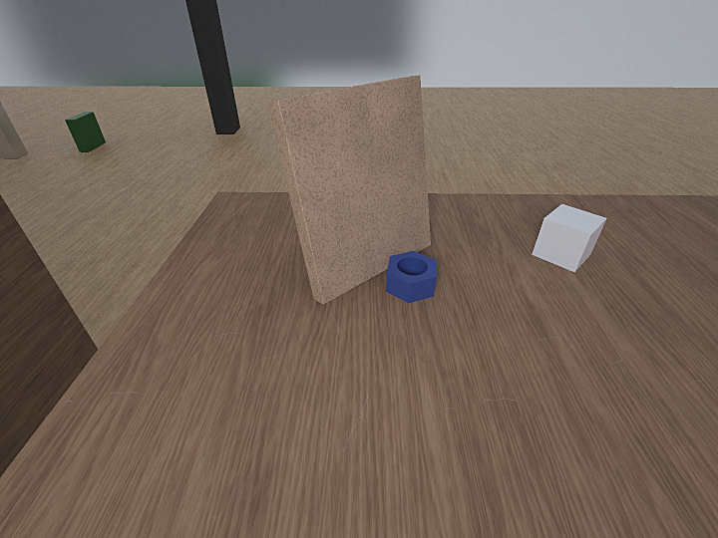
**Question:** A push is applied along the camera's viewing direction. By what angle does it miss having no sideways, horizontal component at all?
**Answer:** roughly 53 degrees

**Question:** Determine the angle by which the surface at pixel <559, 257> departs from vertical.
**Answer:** roughly 0 degrees

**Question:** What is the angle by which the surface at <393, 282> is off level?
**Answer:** roughly 90 degrees

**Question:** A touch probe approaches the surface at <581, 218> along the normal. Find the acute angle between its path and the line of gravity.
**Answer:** roughly 0 degrees

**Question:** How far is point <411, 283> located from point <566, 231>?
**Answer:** roughly 14.6 cm

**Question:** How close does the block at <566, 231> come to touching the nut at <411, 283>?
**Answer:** roughly 10.5 cm

